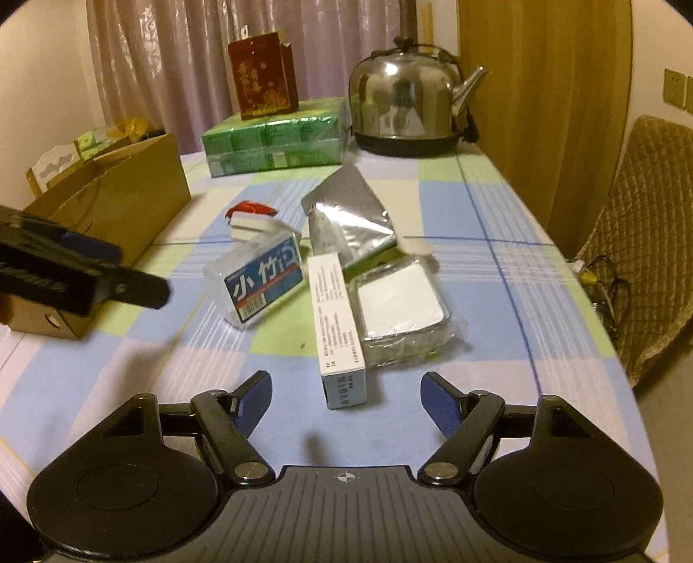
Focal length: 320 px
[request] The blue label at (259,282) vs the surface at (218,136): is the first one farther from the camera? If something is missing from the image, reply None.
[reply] No.
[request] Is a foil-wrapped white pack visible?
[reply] Yes.
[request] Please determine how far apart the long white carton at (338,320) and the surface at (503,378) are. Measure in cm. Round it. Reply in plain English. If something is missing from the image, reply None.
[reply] I'd say 13cm.
